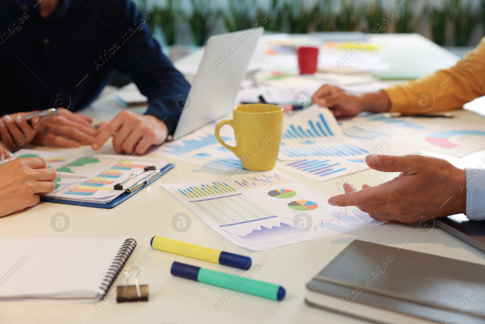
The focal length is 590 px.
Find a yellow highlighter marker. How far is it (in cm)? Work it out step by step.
Location: (200, 252)
Endpoints: (150, 242), (249, 264)
Span in the image = sqrt((249 - 150)**2 + (264 - 242)**2) = 101 px
Physical span ~ 11.2 cm
Depth = focal length * physical span / span in the image = 590 * 11.2 / 101 = 65.4 cm
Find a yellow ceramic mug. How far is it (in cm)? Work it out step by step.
Location: (255, 135)
Endpoints: (255, 103), (256, 170)
Span in the image = sqrt((256 - 255)**2 + (170 - 103)**2) = 67 px
Physical span ~ 9.6 cm
Depth = focal length * physical span / span in the image = 590 * 9.6 / 67 = 84.5 cm
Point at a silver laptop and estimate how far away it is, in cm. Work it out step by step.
Location: (218, 78)
Endpoints: (175, 139), (248, 29)
Span in the image = sqrt((248 - 175)**2 + (139 - 29)**2) = 132 px
Physical span ~ 23.2 cm
Depth = focal length * physical span / span in the image = 590 * 23.2 / 132 = 103.7 cm
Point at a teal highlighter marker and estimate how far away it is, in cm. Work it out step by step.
Location: (228, 281)
Endpoints: (171, 268), (283, 294)
Span in the image = sqrt((283 - 171)**2 + (294 - 268)**2) = 115 px
Physical span ~ 11.8 cm
Depth = focal length * physical span / span in the image = 590 * 11.8 / 115 = 60.5 cm
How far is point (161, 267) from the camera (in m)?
0.640
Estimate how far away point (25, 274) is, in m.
0.620
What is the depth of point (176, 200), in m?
0.778
